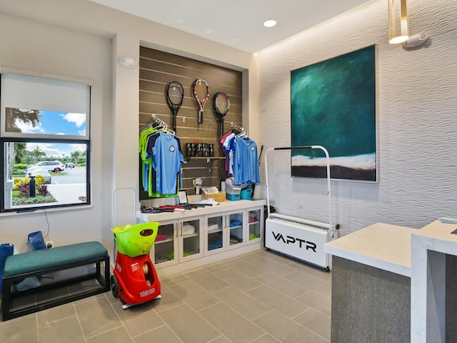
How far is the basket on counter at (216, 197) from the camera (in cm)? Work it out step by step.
Edges: (202, 196), (226, 196)
Actual size ~ 36.5 cm
Size in pixels = 226 - 202 = 24 px
Focal length ~ 270 px
Distance from the camera = focal length * actual size / size in pixels = 270 * 36.5 / 24 = 410.6 cm
